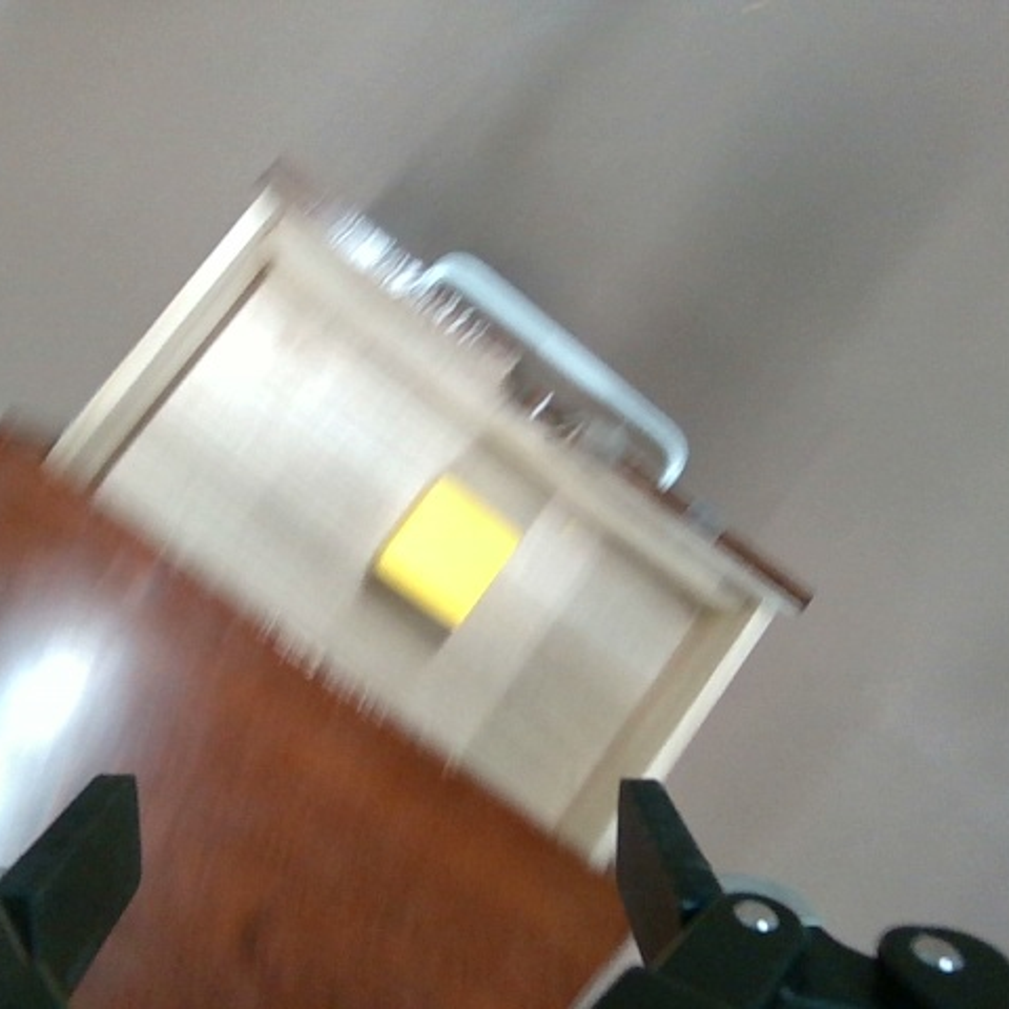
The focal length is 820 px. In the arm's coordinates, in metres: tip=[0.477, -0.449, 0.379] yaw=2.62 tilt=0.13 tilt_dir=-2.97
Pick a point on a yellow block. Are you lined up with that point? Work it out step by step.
Yellow block: pixel (452, 545)
Going straight down, the gripper lands at: (356, 610)
Error right in the image: about 0.059 m
Error up in the image: about 0.041 m
Image right, in the arm's axes = (cos(yaw), sin(yaw)) = (cos(2.62), sin(2.62)) = (-0.867, 0.498)
Image up, in the arm's axes = (-sin(yaw), cos(yaw)) = (-0.498, -0.867)
Move = error right * image right + error up * image up = 0.059 * (-0.867, 0.498) + 0.041 * (-0.498, -0.867) = (-0.072, -0.006) m
Target = tip + move = (0.477, -0.449) + (-0.072, -0.006) = (0.405, -0.455) m
Length of the move = sqrt((-0.072)^2 + (-0.006)^2) = 0.072 m
Lined up (within 0.02 m)? 0.072 >= 0.02, so no
